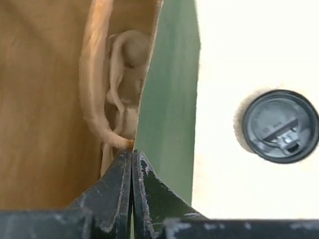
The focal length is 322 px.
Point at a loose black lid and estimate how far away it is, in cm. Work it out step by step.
Location: (280, 126)
Opposite edges: (281, 90), (281, 163)
Size in the image = 163 - 90 = 73 px
Physical size ~ 9.4 cm
Distance from the camera = focal length * physical size / size in the image = 322 * 9.4 / 73 = 41.5 cm
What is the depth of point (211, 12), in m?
0.44
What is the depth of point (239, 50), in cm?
43.4
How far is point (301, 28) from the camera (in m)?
0.43
